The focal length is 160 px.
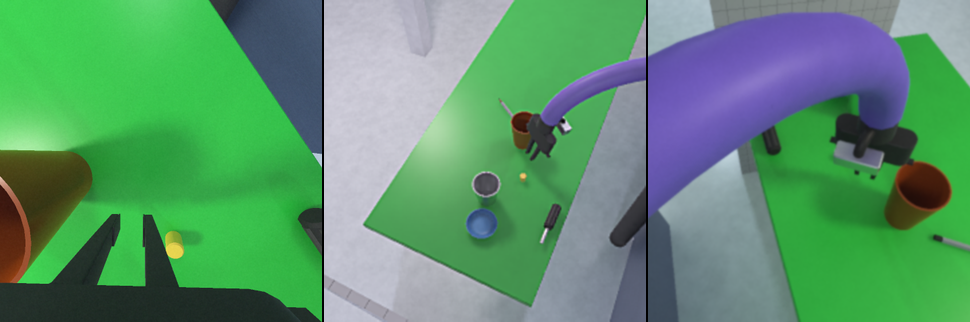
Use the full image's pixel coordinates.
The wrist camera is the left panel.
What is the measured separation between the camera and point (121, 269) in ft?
0.652

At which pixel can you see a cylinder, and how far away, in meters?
[173, 245], 0.168 meters

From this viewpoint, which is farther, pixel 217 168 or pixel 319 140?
pixel 319 140

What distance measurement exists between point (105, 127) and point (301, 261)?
257 mm

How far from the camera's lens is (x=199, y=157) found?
0.177 meters

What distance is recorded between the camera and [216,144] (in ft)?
0.575

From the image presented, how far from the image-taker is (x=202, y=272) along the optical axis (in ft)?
0.656

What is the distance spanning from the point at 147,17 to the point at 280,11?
0.542 metres

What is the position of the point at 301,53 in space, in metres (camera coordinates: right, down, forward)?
(0.393, -0.304, 0.522)

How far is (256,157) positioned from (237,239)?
0.092 m

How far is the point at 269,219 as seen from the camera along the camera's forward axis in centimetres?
19.0

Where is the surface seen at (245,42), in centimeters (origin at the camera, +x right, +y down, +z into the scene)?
(30.8, -43.9, 65.5)

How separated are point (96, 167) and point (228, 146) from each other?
142mm

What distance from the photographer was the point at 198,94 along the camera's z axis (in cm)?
16.7

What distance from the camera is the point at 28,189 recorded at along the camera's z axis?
0.257ft

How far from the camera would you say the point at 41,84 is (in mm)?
161
